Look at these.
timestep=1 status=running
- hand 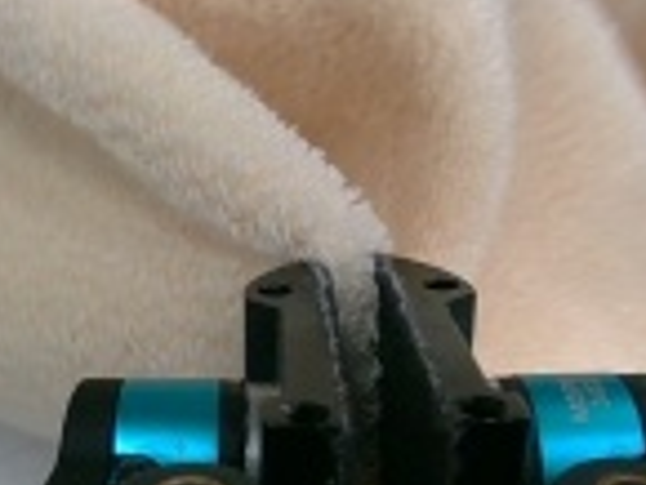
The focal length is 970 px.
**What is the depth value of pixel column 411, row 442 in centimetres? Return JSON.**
{"answer_cm": 9.1}

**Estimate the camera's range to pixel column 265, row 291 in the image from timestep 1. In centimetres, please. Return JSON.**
{"answer_cm": 10.8}

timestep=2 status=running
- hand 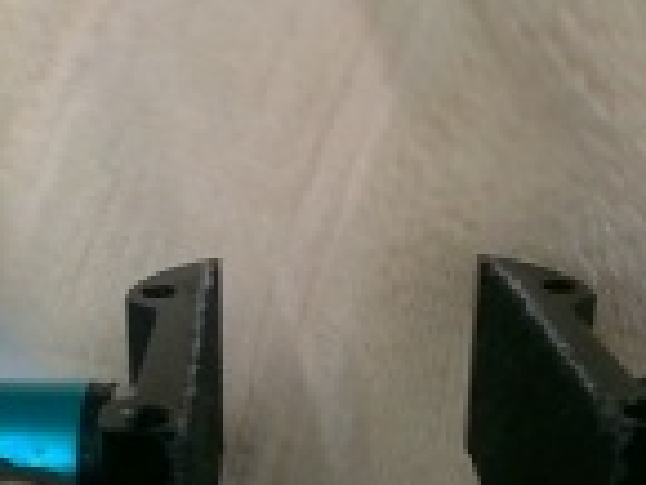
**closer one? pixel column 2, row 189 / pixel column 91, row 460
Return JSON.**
{"answer": "pixel column 91, row 460"}

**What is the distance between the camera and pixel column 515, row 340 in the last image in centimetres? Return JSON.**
{"answer_cm": 10.2}

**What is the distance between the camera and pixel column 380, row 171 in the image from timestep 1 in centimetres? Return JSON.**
{"answer_cm": 15.9}

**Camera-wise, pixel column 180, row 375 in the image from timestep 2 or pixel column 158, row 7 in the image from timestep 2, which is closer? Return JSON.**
{"answer": "pixel column 180, row 375 in the image from timestep 2"}

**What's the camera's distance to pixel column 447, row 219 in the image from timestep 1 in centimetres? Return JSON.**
{"answer_cm": 15.3}

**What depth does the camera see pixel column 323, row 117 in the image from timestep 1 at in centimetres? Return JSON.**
{"answer_cm": 16.2}

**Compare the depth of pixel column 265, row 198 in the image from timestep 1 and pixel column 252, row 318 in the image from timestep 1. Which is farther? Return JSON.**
{"answer": "pixel column 265, row 198 in the image from timestep 1"}

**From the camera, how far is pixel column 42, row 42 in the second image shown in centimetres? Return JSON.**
{"answer_cm": 15.4}

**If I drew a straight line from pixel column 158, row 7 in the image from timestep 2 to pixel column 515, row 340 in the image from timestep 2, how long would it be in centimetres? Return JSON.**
{"answer_cm": 8.8}

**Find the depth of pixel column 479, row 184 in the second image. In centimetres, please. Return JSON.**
{"answer_cm": 14.2}

